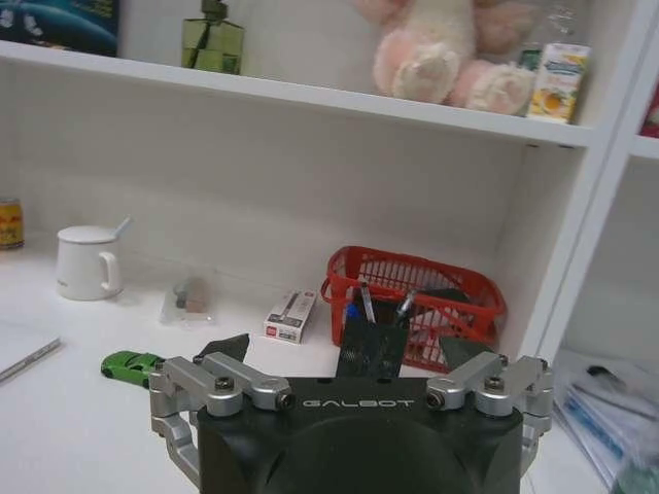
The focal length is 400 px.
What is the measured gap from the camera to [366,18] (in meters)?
0.509

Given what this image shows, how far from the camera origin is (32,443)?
358 millimetres

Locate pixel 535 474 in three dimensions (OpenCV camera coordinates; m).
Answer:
(0.219, 0.233, 0.415)

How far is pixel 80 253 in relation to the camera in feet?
1.922

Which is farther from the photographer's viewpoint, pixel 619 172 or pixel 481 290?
pixel 481 290

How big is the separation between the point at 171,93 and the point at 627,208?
78.2cm

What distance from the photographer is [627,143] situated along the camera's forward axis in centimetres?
38.6

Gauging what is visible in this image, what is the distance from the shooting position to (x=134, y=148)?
76.8 cm

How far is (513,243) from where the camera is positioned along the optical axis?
0.586 m

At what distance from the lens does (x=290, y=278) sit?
2.507 feet

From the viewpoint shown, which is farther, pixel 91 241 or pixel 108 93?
pixel 108 93

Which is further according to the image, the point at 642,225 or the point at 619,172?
the point at 642,225

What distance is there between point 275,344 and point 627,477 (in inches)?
16.13

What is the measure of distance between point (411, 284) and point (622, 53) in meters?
0.427

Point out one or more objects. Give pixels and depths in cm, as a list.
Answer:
- car (131, 365): 44.8 cm

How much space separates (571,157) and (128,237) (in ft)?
2.551

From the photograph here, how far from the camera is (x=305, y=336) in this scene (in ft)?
2.020

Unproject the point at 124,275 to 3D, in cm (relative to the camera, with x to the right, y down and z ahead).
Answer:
(-35.9, 4.4, 71.8)
